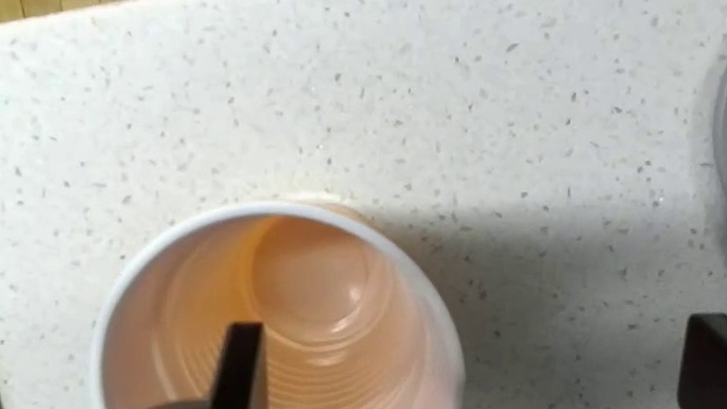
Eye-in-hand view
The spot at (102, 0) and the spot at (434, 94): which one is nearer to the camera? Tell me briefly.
The spot at (434, 94).
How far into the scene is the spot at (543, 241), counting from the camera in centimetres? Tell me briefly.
Depth: 30 centimeters.
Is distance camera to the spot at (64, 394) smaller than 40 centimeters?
Yes
